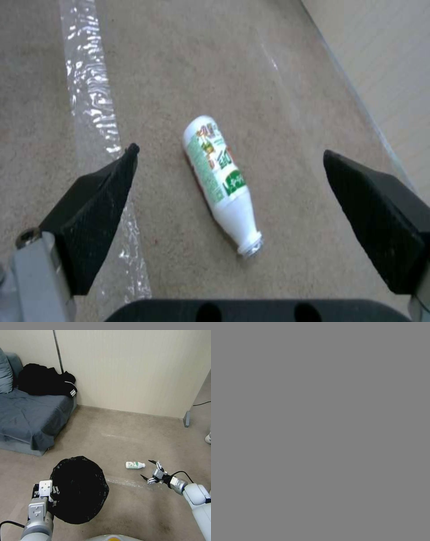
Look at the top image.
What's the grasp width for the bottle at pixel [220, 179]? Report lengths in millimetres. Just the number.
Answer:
52
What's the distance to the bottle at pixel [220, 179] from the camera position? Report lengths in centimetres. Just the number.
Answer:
26.8
